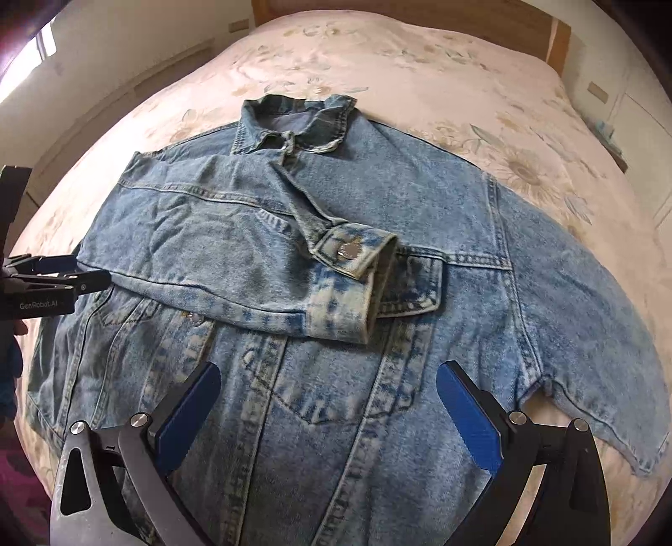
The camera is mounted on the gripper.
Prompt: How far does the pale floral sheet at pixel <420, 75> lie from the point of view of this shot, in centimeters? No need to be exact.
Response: 41 cm

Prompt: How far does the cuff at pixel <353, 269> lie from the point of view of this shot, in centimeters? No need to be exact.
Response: 18 cm

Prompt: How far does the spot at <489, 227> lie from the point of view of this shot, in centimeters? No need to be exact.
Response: 21 cm

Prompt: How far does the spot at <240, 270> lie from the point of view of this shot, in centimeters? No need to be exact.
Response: 21 cm

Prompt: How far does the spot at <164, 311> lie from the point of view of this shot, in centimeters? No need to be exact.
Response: 20 cm

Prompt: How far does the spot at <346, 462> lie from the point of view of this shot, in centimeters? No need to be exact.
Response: 14 cm

